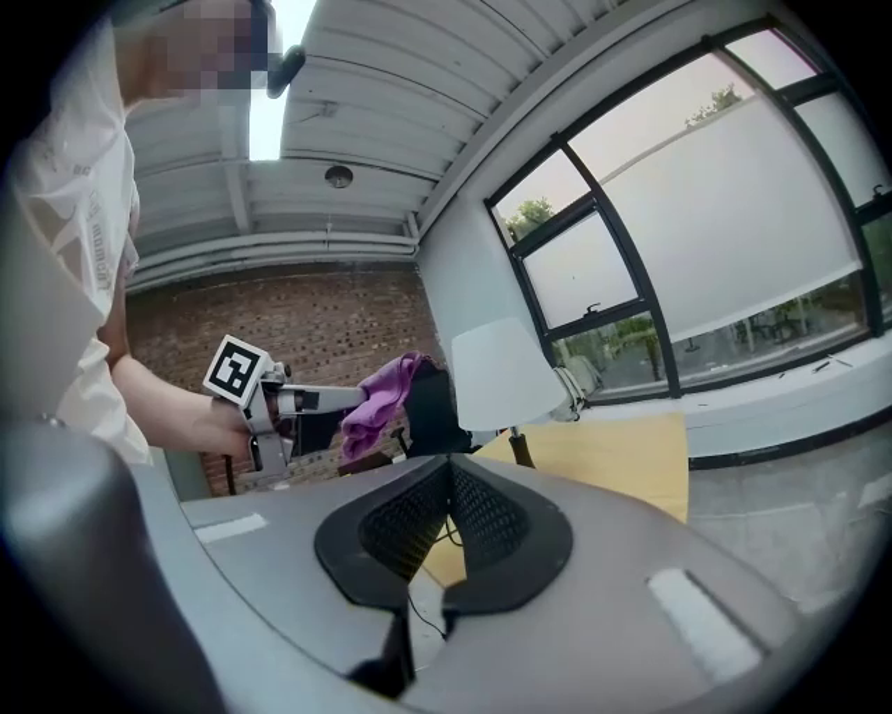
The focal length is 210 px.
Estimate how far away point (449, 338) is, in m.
2.43
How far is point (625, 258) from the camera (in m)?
1.13
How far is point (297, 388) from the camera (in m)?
0.22
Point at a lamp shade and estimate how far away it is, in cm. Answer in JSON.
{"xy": [506, 385], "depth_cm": 31.9}
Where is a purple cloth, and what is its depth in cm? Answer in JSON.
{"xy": [388, 385], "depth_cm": 26.0}
